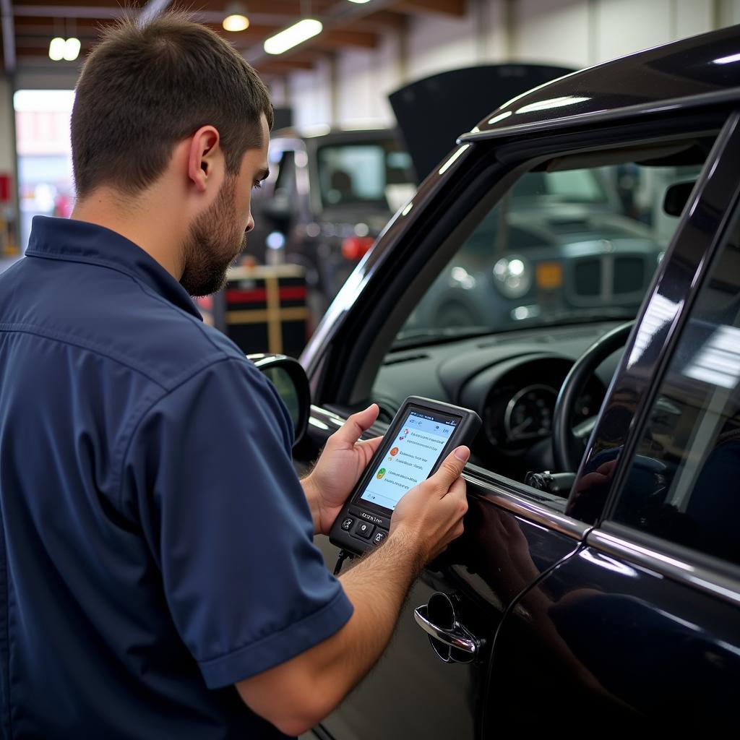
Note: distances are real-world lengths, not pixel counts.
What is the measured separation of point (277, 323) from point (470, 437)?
629cm

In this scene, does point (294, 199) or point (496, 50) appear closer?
point (294, 199)

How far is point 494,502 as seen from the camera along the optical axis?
4.32 ft

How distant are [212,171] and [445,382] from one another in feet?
3.96

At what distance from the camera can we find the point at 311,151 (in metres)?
8.19

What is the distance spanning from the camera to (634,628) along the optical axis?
1040 millimetres

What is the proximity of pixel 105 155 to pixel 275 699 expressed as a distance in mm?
683

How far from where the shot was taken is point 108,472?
97 centimetres

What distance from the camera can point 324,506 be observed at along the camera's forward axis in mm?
1536

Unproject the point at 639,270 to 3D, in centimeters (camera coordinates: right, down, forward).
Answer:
(202, -74, 675)

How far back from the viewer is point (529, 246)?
654 centimetres

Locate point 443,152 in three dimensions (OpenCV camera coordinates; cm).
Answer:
(27, -80, 332)

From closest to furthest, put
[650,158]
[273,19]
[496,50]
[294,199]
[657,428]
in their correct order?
[657,428] → [650,158] → [294,199] → [496,50] → [273,19]

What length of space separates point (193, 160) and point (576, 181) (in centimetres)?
641

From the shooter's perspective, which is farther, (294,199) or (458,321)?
(294,199)

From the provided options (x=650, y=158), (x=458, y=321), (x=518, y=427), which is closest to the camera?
(x=650, y=158)

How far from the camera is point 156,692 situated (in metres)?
1.04

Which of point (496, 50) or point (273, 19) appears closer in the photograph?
point (496, 50)

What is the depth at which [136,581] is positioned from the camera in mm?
1009

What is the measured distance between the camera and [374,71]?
18578 millimetres

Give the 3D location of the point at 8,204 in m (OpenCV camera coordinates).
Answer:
(-8.41, -3.84, 20.95)

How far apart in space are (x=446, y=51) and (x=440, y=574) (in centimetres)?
1546

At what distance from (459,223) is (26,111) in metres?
23.7
